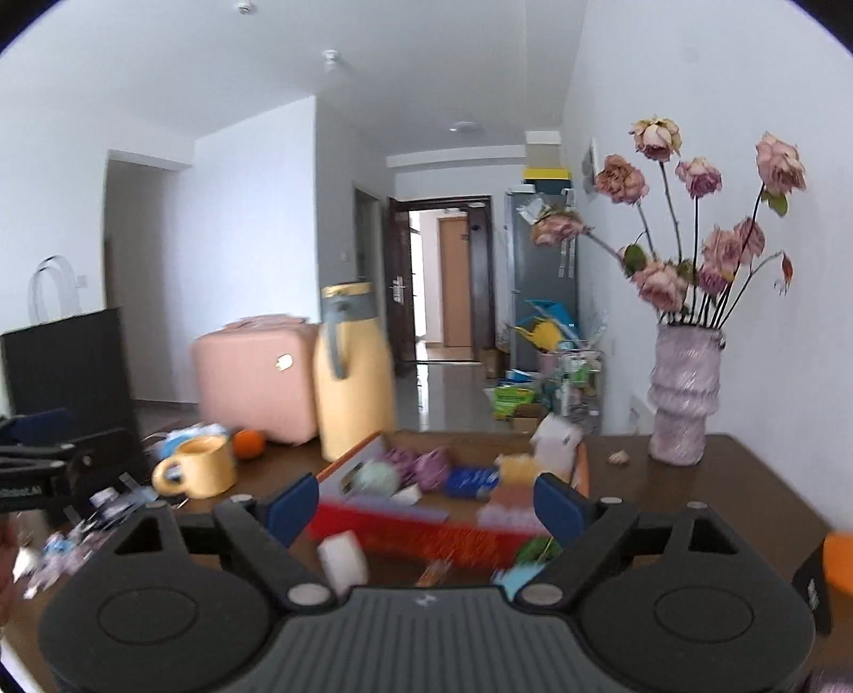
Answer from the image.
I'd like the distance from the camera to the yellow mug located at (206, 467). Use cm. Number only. 56.1
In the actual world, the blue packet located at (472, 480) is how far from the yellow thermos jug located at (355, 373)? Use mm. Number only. 258
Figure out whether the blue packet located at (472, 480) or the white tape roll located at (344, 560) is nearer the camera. white tape roll
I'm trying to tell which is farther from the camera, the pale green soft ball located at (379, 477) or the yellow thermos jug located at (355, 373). yellow thermos jug
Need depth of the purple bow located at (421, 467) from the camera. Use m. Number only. 0.576
